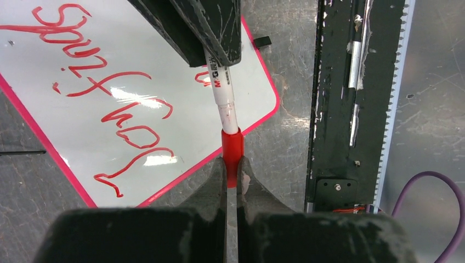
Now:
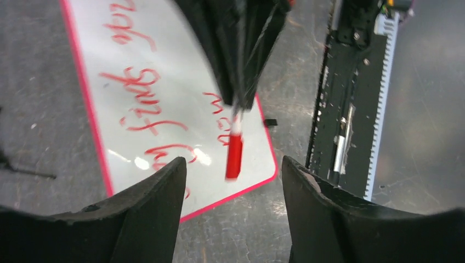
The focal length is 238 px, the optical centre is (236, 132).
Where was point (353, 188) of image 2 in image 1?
[373, 104]
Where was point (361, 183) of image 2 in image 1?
[383, 97]
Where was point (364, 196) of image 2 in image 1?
[388, 111]
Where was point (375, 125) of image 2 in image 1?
[403, 17]
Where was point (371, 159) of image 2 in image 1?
[396, 64]
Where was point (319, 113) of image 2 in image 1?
[325, 15]
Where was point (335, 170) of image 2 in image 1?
[351, 86]
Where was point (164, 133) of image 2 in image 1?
[121, 89]
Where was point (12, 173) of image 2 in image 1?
[1, 155]
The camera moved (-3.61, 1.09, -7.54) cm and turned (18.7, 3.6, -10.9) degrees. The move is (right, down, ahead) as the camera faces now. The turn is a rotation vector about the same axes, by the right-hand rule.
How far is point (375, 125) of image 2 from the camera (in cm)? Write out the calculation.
Match in image 1: (403, 17)
Lens distortion: small
Without the rotation = (403, 17) rotated by (-18.7, -3.6, 10.9) degrees = (380, 132)
Disparity in y = 132 - 125 = 7 px, too small to triangulate
Depth: about 46.1 cm
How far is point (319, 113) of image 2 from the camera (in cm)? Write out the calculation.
Match in image 1: (325, 15)
Lens distortion: small
Without the rotation = (325, 15) rotated by (-18.7, -3.6, 10.9) degrees = (313, 117)
Disparity in x = 313 - 319 = -6 px, too small to triangulate
Depth: about 46.6 cm
